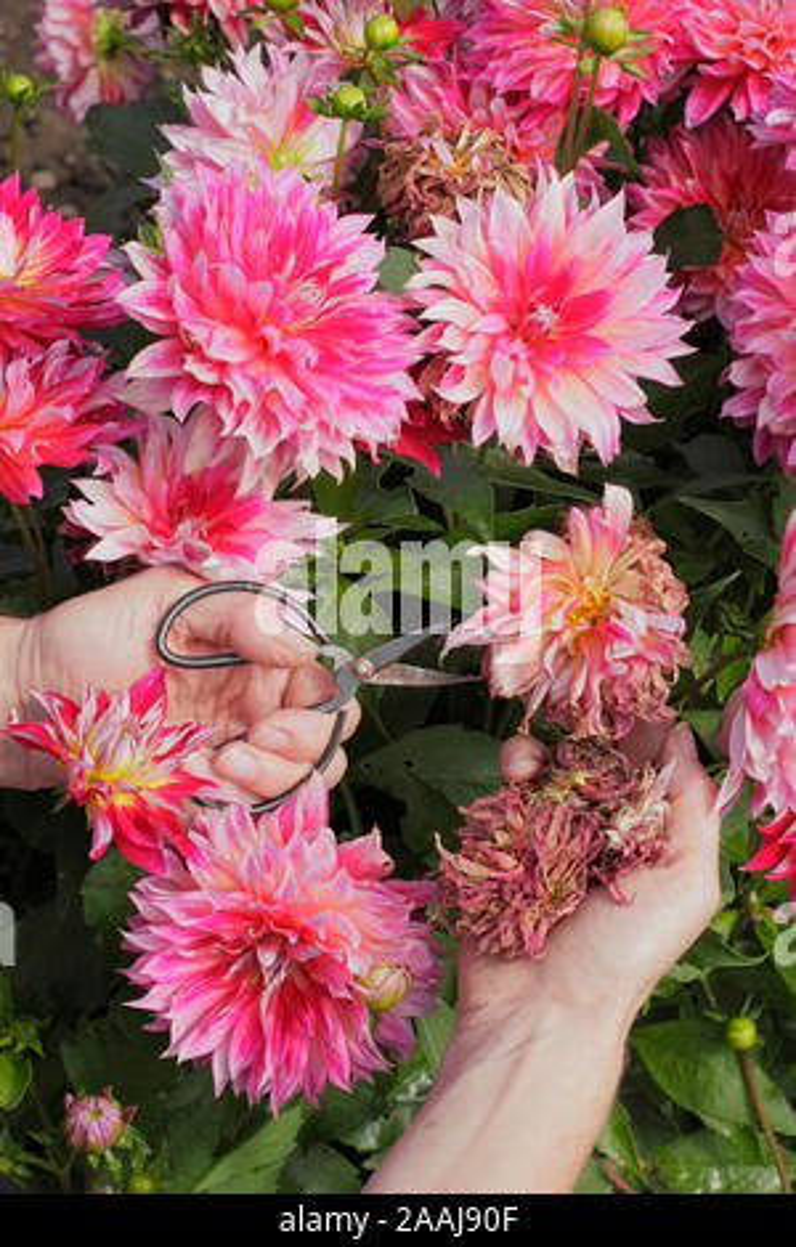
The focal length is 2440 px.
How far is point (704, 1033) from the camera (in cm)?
128.8
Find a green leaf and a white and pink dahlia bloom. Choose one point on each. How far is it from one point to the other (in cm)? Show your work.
Green leaf: at (256, 1158), depth ≈ 121.0 cm
White and pink dahlia bloom: at (282, 953), depth ≈ 112.7 cm
Gap in the image plane ≈ 11.4 cm
Depth gap = 121.0 - 112.7 = 8.3 cm
Straight-line distance = √(gap in the image plane² + depth gap²) = √(11.4² + 8.3²) = 14.1 cm
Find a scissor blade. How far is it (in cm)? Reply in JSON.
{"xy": [417, 677], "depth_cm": 118.6}
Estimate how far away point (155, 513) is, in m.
1.189
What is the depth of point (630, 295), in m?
1.134
